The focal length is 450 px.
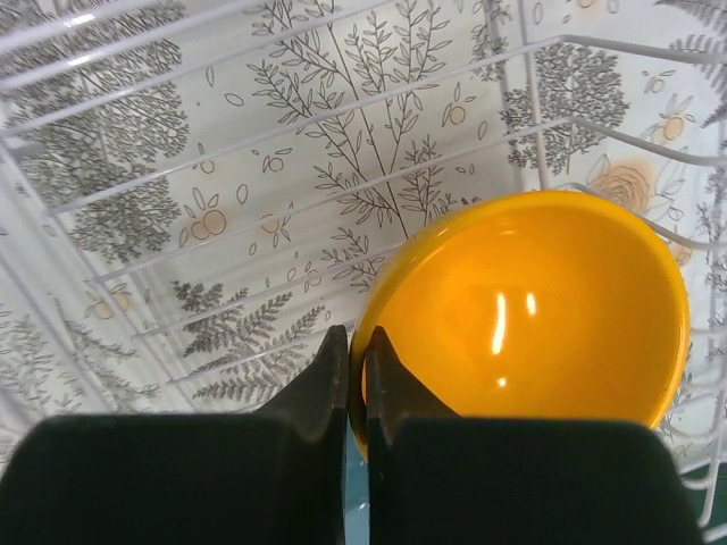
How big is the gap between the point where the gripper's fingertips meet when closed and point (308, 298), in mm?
76

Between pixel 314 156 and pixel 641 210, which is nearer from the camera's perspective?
pixel 314 156

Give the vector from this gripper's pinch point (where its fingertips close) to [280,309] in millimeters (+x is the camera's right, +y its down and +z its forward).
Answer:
(-40, -3, 71)

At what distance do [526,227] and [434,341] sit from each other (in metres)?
0.054

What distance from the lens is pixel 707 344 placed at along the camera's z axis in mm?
284

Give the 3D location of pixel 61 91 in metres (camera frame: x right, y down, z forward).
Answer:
(-0.115, -0.071, 0.168)

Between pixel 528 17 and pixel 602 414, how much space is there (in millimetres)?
162

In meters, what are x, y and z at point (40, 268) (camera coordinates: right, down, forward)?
(-0.141, -0.004, 0.192)

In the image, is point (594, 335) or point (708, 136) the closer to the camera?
point (594, 335)

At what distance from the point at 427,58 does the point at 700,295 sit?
220mm

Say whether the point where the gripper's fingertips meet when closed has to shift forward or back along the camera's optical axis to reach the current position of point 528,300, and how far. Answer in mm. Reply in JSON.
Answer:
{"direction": "forward", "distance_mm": 20}

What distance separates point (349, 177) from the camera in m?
0.201

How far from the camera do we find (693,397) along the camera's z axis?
30.2cm

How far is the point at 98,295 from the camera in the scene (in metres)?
0.201

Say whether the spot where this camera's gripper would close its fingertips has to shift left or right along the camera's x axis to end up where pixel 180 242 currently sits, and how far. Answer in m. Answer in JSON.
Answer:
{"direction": "left", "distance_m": 0.081}

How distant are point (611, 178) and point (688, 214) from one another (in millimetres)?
57

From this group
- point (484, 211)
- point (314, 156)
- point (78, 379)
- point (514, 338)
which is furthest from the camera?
point (78, 379)

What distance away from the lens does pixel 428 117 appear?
0.643 feet

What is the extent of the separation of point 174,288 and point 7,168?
7.9cm

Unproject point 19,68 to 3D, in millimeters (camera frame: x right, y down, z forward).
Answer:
(-127, -77, 162)

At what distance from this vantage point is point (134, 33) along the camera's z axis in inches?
6.47

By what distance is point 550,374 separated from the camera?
0.171 meters

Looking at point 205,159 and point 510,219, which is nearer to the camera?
point 510,219

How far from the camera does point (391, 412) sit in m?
0.077

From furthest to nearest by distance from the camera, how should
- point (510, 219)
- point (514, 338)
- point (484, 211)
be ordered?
1. point (514, 338)
2. point (510, 219)
3. point (484, 211)

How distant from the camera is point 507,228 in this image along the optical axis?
15.0 centimetres
